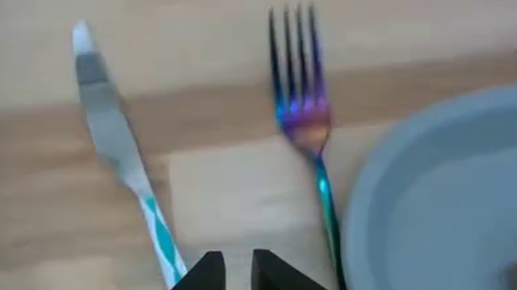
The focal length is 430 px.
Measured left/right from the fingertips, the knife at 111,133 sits 56 mm left.
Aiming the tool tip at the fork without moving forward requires 38 mm right and 25 mm up.
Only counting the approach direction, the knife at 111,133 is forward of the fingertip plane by 114 mm.
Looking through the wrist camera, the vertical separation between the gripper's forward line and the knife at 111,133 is 12 mm up.
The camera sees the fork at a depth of 205 mm.
